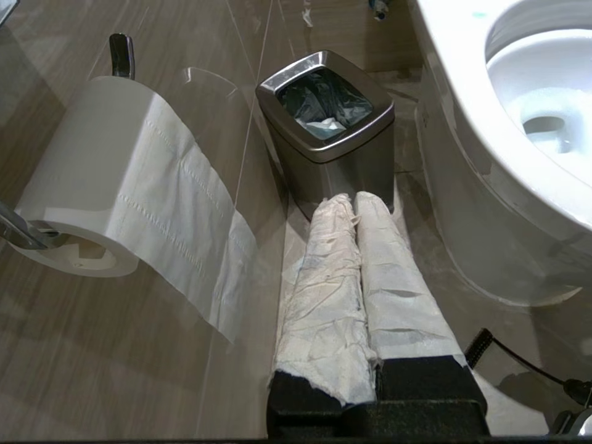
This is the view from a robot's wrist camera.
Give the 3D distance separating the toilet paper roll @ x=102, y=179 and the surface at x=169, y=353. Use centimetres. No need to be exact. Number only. 26
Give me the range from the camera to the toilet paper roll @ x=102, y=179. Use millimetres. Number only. 212
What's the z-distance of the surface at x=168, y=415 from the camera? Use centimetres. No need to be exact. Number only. 41
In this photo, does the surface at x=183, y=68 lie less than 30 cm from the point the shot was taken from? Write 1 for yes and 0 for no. 0
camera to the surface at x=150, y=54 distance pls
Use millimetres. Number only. 409
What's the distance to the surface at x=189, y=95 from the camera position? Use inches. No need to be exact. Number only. 19
